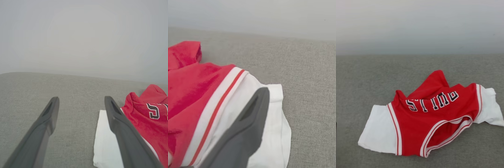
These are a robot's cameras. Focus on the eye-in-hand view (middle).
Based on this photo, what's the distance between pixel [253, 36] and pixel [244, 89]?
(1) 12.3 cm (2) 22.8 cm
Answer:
2
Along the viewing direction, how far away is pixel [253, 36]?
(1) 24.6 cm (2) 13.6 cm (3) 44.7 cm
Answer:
3
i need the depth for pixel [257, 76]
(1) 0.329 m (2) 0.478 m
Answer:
1
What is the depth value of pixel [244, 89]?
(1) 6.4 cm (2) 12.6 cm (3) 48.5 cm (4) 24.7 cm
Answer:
4
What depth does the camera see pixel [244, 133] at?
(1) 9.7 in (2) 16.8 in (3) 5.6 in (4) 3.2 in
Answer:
4
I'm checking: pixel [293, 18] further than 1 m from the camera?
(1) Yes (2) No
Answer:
2
